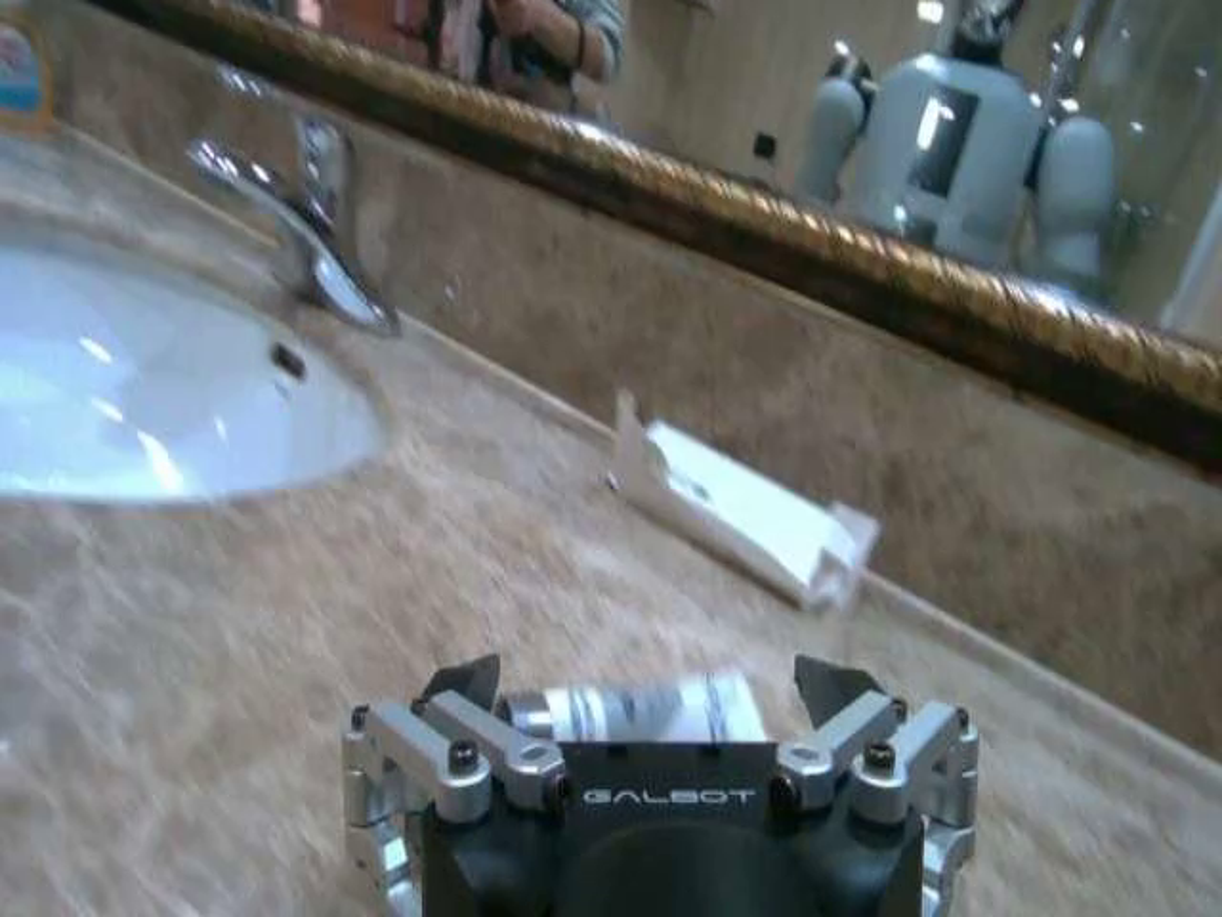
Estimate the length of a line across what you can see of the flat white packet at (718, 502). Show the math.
True size ≈ 17.2 cm
Endpoints: (614, 449), (862, 576)
Apparent size = √((862 − 614)² + (576 − 449)²) = 279 px
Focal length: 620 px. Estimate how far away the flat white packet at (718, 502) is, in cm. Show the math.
Depth = focal length × true size ÷ apparent size = 620 × 17.2 ÷ 279 = 38.2 cm
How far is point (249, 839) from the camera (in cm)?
16.4
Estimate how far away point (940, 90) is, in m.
1.092
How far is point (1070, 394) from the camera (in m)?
0.404
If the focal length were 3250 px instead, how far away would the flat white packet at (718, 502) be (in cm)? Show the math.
Depth = focal length × true size ÷ apparent size = 3250 × 17.2 ÷ 279 = 200.4 cm
